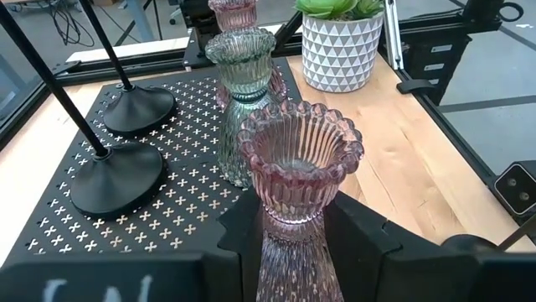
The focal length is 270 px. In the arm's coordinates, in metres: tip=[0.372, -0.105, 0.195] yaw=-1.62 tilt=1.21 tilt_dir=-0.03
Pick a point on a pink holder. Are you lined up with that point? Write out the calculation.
Pink holder: pixel (298, 159)
Spot straight below the gripper: (295, 201)
Offset right in the image ≈ 0.002 m
Offset up in the image ≈ 0.005 m
Image right, in the arm's axes = (cos(yaw), sin(yaw)) = (cos(-1.62), sin(-1.62)) = (-0.049, -0.999)
Image up, in the arm's axes = (-sin(yaw), cos(yaw)) = (0.999, -0.049)
Move = offset right · image right + offset up · image up = 0.002 · (-0.049, -0.999) + 0.005 · (0.999, -0.049) = (0.005, -0.002) m
New position = tip + move = (0.372, -0.105) + (0.005, -0.002) = (0.377, -0.107) m
Distance to move = √(0.005² + (-0.002)²) = 0.005 m
Lined up (within 0.02 m)? 0.005 < 0.02, so yes
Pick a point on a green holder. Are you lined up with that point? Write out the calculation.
Green holder: pixel (243, 100)
Spot straight below the gripper: (295, 201)
Offset right in the image ≈ -0.026 m
Offset up in the image ≈ 0.075 m
Image right, in the arm's axes = (cos(yaw), sin(yaw)) = (cos(-1.62), sin(-1.62)) = (-0.049, -0.999)
Image up, in the arm's axes = (-sin(yaw), cos(yaw)) = (0.999, -0.049)
Move = offset right · image right + offset up · image up = -0.026 · (-0.049, -0.999) + 0.075 · (0.999, -0.049) = (0.076, 0.022) m
New position = tip + move = (0.372, -0.105) + (0.076, 0.022) = (0.448, -0.083) m
Distance to move = √(0.076² + 0.022²) = 0.079 m
Lined up (within 0.02 m)? 0.079 ≥ 0.02, so no
